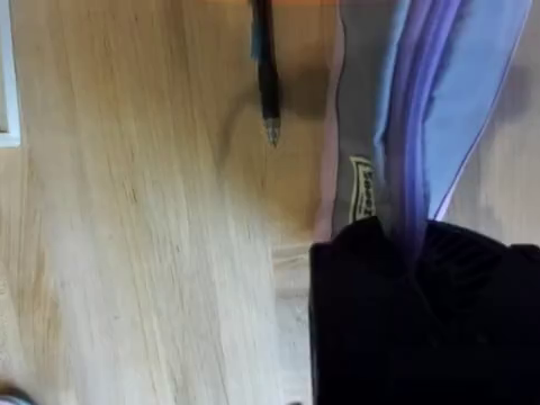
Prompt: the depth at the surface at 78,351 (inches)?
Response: The depth is 13.9 inches.

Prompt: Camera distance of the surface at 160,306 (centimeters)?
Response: 32.5 centimeters from the camera.

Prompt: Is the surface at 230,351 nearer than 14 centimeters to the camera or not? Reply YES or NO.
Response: NO

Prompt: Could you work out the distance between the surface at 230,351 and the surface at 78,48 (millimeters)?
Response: I'd say 248 millimeters.

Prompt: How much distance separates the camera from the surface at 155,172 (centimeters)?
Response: Estimated at 30.6 centimeters.

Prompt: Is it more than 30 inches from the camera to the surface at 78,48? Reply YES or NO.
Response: NO

